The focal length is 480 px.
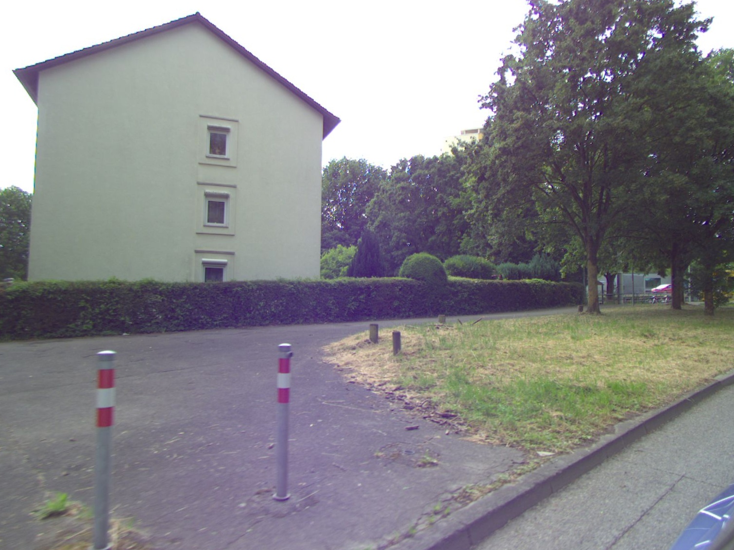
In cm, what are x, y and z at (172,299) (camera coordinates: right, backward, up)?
(-600, -1446, -72)

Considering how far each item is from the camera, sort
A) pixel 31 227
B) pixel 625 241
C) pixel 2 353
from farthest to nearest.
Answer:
pixel 625 241, pixel 31 227, pixel 2 353

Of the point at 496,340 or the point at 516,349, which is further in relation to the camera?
the point at 496,340

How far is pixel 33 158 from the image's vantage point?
16.0 metres

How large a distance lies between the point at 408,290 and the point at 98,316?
11357 mm

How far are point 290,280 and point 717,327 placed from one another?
1202cm

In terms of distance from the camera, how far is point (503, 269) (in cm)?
2786

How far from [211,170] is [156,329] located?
7337mm

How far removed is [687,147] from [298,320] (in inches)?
546

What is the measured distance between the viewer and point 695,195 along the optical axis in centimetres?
1521

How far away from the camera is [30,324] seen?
1236 cm

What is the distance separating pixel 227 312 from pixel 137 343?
15.8 ft

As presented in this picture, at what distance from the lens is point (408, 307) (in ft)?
64.4

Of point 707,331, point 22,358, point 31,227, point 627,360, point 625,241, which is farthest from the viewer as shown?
point 625,241

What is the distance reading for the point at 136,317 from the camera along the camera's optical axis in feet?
45.5

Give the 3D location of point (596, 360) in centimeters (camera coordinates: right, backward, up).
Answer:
(348, -766, -125)

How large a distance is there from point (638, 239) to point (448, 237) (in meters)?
22.7

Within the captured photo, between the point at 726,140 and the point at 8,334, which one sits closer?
the point at 8,334

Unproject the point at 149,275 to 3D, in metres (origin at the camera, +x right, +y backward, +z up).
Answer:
(-8.25, -17.69, -0.02)

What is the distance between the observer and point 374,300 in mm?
18666

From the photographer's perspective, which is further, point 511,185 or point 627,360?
point 511,185

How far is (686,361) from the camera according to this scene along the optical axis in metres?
7.65

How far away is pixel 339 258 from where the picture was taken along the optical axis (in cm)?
4458
